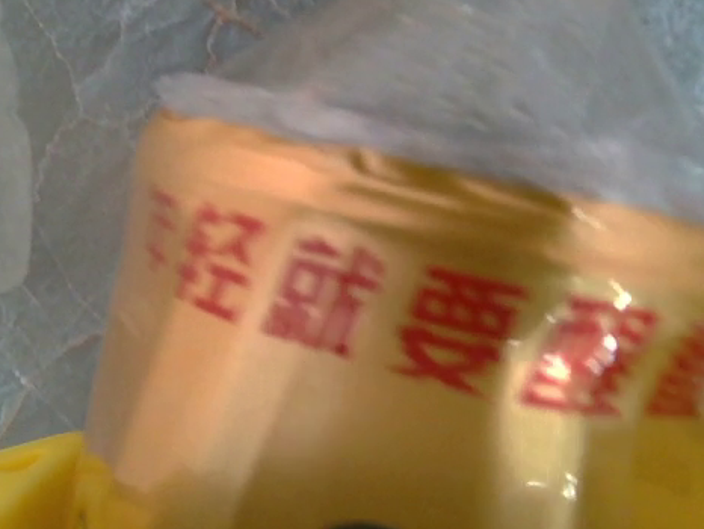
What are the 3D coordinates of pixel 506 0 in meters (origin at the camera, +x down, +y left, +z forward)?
(-0.039, -0.023, 0.087)

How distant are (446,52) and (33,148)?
0.266 feet

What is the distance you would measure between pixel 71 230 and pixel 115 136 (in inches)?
0.81

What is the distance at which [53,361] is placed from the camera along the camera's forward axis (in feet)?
0.389

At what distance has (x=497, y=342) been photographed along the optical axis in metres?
0.055

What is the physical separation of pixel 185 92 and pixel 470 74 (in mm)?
49

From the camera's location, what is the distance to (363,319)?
2.11 inches

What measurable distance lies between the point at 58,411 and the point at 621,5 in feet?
0.410

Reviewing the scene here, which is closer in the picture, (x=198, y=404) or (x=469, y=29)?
(x=198, y=404)

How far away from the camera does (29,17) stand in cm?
11.0

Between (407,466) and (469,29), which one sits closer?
(407,466)

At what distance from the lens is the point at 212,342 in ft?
0.183

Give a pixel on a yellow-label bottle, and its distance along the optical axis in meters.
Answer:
(444, 377), 0.054 meters

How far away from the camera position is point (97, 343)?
11.6 cm

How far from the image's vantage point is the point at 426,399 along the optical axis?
53 mm

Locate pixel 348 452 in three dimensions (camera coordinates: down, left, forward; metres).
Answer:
(0.016, 0.000, 0.052)

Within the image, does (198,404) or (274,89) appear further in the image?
(274,89)

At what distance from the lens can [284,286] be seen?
0.179ft
